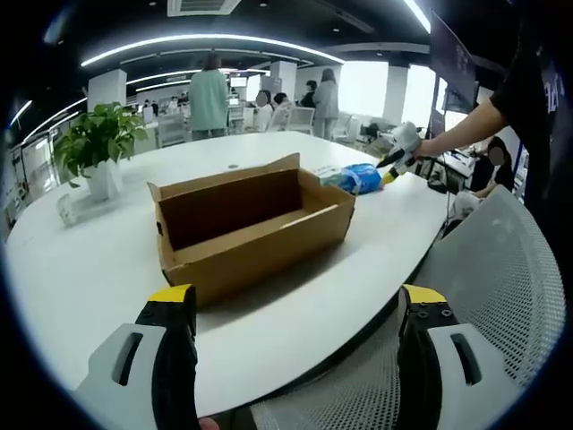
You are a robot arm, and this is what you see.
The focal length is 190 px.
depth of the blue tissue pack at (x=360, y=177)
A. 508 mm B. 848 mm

A

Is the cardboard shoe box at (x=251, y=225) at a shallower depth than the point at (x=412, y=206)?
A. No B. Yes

B

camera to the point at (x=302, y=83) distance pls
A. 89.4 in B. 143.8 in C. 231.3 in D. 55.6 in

C

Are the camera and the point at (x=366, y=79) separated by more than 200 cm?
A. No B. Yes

B

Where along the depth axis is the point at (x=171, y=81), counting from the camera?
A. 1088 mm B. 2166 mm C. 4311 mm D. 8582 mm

C

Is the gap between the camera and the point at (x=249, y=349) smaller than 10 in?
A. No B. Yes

B

